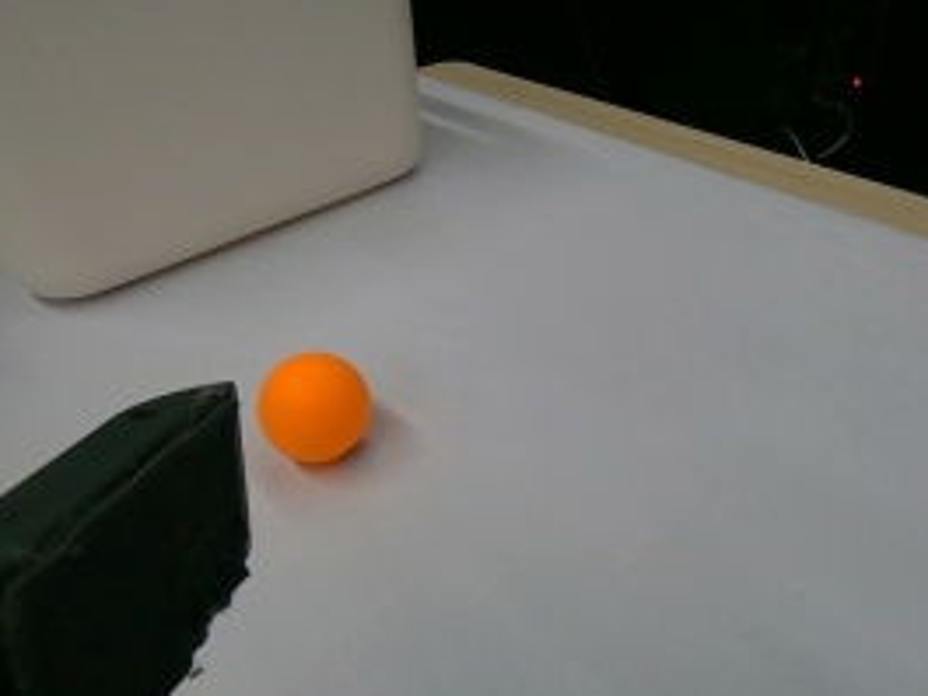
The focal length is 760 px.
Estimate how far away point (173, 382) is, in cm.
32.9
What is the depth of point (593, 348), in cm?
33.1
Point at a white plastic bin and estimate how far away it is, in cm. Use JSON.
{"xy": [145, 85], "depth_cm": 34.7}
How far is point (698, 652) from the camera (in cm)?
21.2
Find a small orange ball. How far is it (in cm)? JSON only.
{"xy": [313, 407], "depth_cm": 26.3}
